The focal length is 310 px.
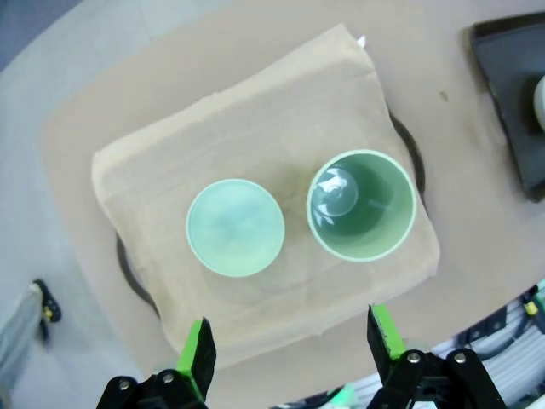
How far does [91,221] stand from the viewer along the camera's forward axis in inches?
15.53

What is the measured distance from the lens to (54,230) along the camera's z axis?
3.531ft

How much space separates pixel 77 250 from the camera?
0.400 meters

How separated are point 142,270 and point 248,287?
150 millimetres

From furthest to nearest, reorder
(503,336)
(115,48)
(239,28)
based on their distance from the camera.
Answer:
(115,48) > (503,336) > (239,28)

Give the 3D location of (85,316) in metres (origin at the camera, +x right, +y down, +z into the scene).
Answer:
(-0.796, 0.461, 1.138)

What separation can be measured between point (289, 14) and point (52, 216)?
1195 millimetres

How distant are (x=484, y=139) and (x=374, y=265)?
0.282m

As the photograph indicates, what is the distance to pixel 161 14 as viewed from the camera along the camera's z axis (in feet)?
3.293

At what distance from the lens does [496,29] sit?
0.350 metres

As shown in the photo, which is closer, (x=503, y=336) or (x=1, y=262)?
(x=503, y=336)

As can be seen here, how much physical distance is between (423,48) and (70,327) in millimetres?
1572

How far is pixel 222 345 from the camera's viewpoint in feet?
1.375

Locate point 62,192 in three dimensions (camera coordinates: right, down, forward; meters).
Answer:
(-0.302, -0.027, 0.387)

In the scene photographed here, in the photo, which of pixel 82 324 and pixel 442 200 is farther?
pixel 82 324

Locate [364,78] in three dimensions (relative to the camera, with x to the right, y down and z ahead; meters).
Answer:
(0.129, -0.175, 0.370)

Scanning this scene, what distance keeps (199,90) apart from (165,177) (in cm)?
12.2

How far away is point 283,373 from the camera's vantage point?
44.3 cm

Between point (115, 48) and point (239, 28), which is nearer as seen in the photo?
point (239, 28)

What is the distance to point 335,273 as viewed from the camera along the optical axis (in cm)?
40.7

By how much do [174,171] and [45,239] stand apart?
3.582 ft

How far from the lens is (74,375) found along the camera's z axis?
1175mm

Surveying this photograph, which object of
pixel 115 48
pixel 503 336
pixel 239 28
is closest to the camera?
pixel 239 28
